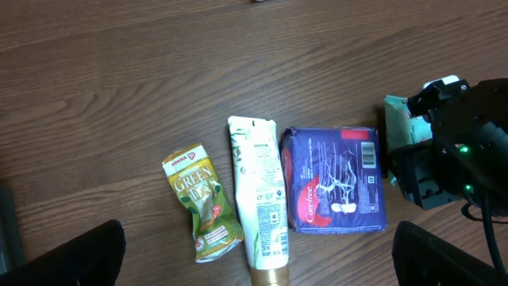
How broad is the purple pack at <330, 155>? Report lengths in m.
0.119 m
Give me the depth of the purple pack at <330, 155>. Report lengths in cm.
31.3 cm
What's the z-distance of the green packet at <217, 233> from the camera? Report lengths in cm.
28.0 cm
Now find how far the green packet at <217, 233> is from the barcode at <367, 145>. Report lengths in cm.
20.9 cm
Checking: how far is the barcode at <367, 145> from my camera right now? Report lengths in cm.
32.1 cm
